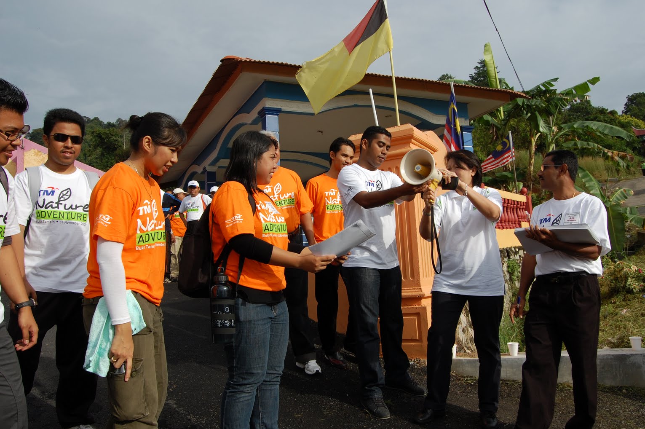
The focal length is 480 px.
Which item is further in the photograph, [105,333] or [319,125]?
[319,125]

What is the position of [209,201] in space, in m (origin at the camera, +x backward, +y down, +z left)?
(-9.78, -0.27, 2.30)

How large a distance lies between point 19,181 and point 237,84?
234 inches

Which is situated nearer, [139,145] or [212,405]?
[139,145]

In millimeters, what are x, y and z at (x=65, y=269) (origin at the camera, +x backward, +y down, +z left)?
(-3097, 354, 1656)

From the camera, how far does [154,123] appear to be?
2.44 metres

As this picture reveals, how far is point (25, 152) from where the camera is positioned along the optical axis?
16.3m

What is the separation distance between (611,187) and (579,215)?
23.4 metres

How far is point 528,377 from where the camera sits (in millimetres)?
3143

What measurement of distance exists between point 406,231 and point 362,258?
51.1 inches

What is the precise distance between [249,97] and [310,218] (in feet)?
17.6

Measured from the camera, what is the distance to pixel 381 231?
3805 millimetres

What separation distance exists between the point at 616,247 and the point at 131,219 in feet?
35.2

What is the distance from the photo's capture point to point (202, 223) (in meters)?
2.57

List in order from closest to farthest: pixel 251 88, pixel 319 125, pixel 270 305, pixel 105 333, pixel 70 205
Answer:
pixel 105 333
pixel 270 305
pixel 70 205
pixel 251 88
pixel 319 125

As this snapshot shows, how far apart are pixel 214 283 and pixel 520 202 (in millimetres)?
7157

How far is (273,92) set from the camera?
8.44 meters

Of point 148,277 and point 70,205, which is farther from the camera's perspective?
point 70,205

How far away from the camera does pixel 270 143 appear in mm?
2730

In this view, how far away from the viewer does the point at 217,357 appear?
4867 mm

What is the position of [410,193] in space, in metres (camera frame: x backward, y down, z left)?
(-3.31, -0.14, -0.61)

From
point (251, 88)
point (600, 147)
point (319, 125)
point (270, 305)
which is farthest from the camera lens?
point (600, 147)

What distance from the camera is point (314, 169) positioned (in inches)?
615
